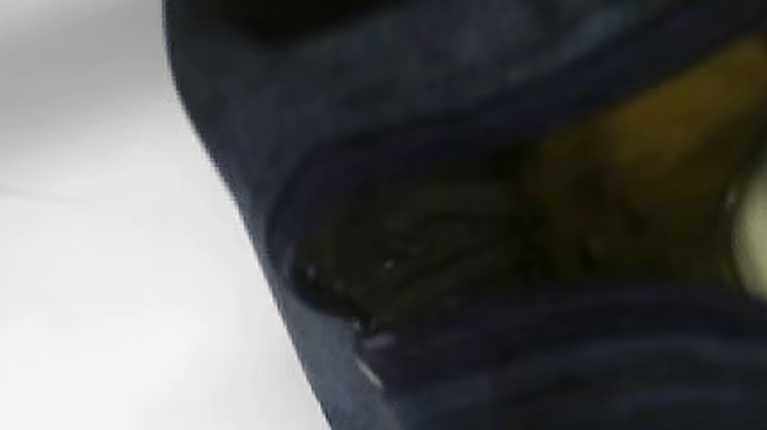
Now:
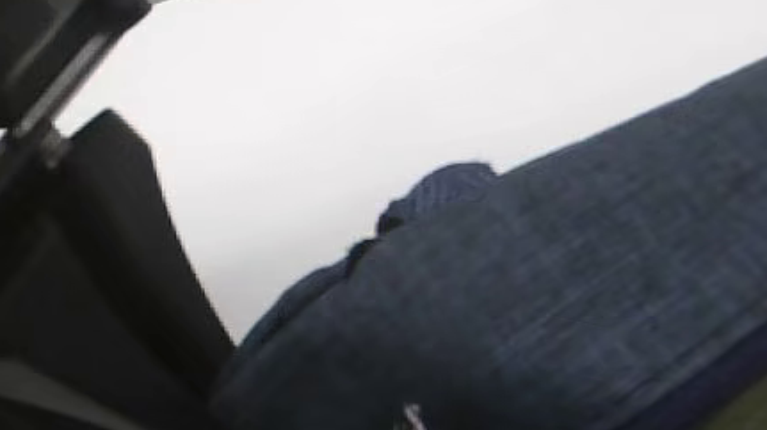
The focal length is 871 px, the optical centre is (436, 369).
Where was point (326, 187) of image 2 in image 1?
out of view
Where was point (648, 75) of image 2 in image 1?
out of view
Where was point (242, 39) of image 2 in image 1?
out of view
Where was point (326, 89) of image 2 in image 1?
out of view
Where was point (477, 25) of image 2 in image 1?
out of view
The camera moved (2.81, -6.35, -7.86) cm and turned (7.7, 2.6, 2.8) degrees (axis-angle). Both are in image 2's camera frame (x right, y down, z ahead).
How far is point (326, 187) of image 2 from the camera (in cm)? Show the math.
Same point in image 1: out of view, so can't triangulate
Depth by eye: about 44.4 cm
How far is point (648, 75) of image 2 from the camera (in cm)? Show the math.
Same point in image 1: out of view, so can't triangulate
Depth by eye: about 48.6 cm
